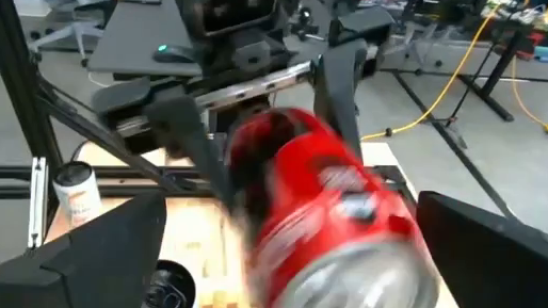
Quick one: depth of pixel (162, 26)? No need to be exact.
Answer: 115 cm.
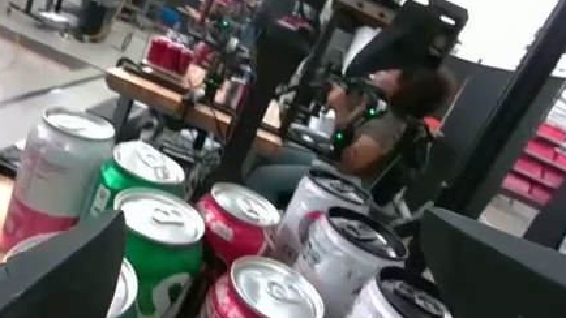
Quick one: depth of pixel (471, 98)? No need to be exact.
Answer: 384 cm.
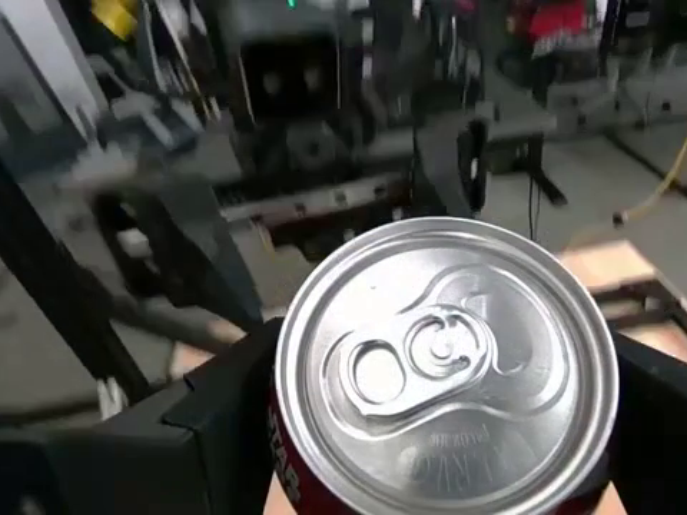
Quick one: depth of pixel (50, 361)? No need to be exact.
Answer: 203 cm.
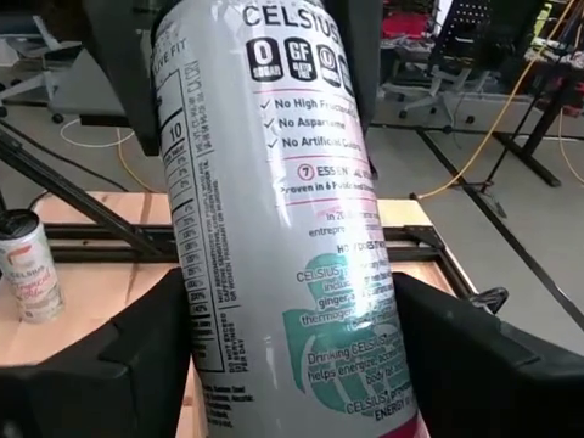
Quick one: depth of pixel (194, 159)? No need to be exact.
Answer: 9 cm.
